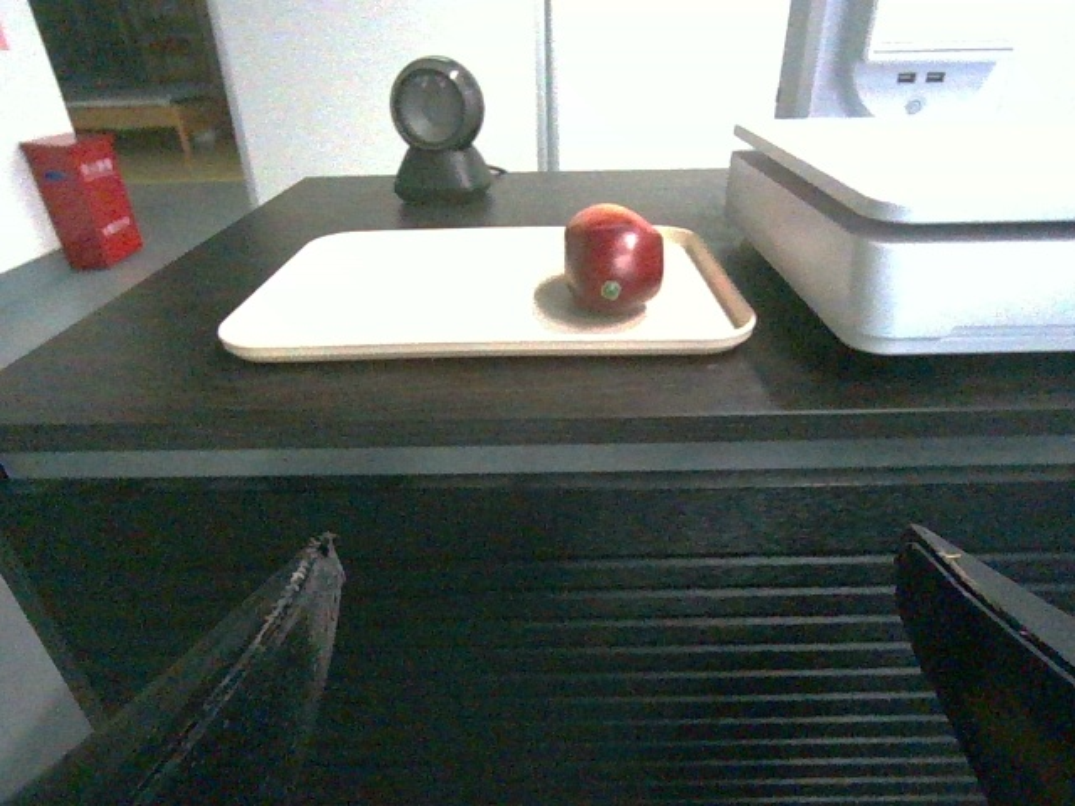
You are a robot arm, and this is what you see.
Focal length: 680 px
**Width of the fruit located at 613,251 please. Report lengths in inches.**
Probably around 2.2 inches.

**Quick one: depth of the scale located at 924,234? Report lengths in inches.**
12.0 inches from the camera.

